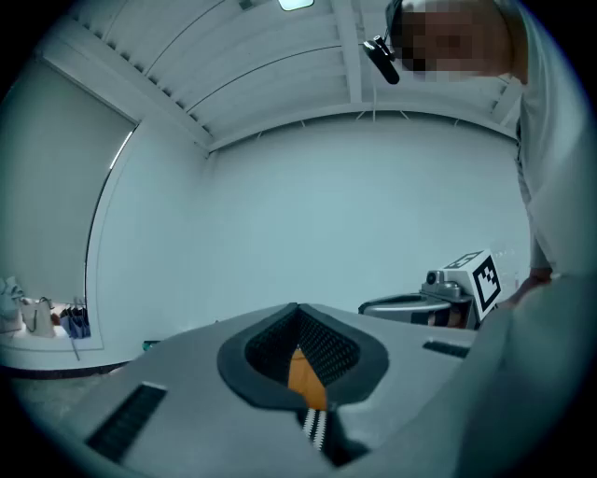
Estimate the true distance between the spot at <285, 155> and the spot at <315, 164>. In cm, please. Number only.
37.5

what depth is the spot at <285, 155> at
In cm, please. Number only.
137.6

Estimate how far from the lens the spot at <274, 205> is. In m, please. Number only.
1.259

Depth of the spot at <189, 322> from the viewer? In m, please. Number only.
1.248

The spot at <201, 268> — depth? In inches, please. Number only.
53.6

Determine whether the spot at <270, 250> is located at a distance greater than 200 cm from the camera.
no

